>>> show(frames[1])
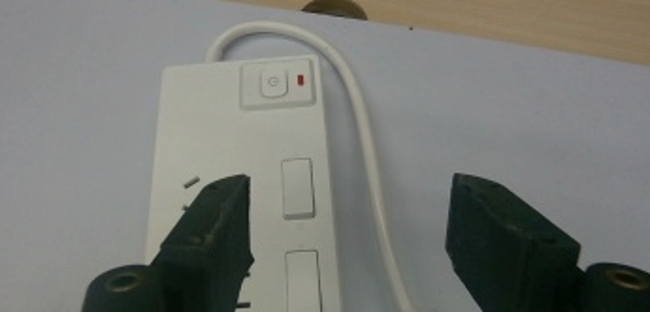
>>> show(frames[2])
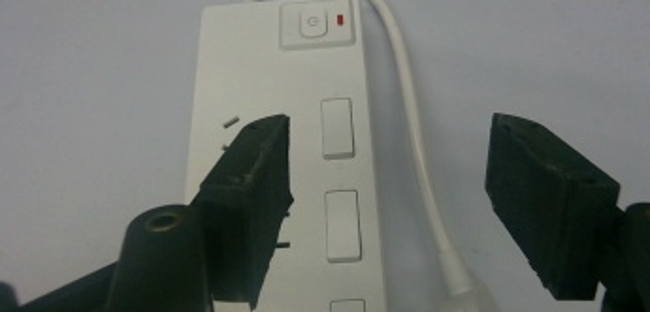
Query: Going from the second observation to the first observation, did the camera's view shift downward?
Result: no
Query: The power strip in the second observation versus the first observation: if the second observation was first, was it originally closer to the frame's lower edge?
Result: no
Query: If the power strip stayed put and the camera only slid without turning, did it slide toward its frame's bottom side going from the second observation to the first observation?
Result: no
